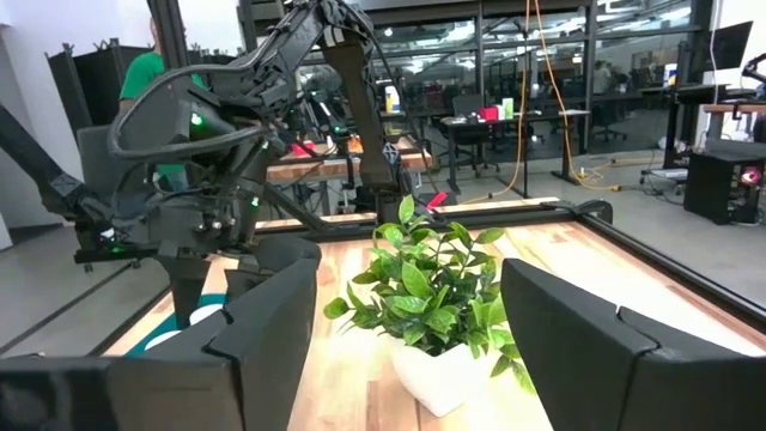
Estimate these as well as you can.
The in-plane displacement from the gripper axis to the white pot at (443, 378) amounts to 0.041 m to the right and 0.185 m down.
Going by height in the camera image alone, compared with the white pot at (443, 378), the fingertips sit higher.
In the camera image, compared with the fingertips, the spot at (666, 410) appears lower.
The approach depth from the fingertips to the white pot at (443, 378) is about 0.159 m.
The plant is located 0.204 m from the end effector's fingertips.
